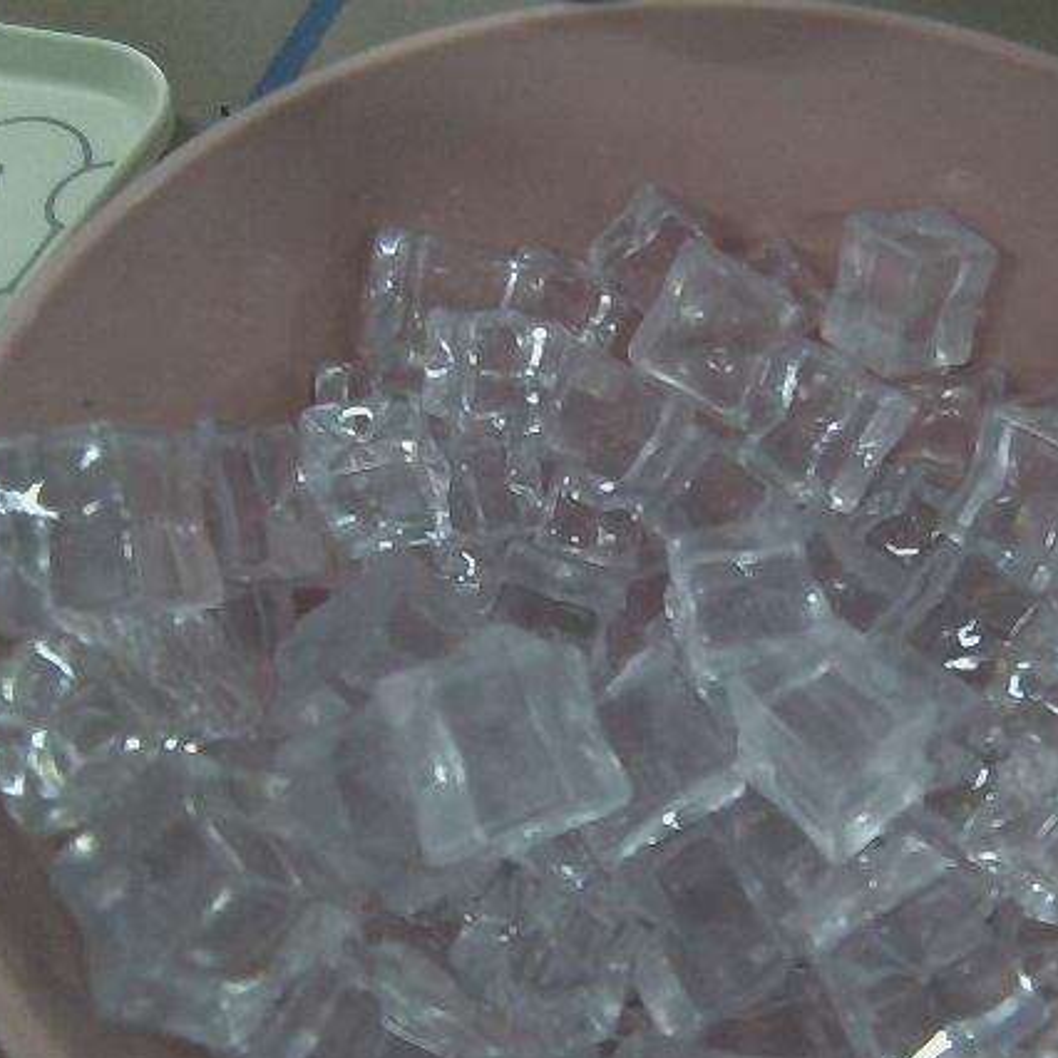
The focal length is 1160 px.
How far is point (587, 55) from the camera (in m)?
0.198
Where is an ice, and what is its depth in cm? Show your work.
Pixel: (912, 284)
Opposite edges: (890, 375), (929, 208)
Apparent size = √((929 − 890)² + (375 − 208)²) = 171 px
True size ≈ 3.1 cm
Depth = focal length × true size ÷ apparent size = 1160 × 3.1 ÷ 171 = 21.0 cm
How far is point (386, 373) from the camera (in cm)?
19.6
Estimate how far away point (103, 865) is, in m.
0.123
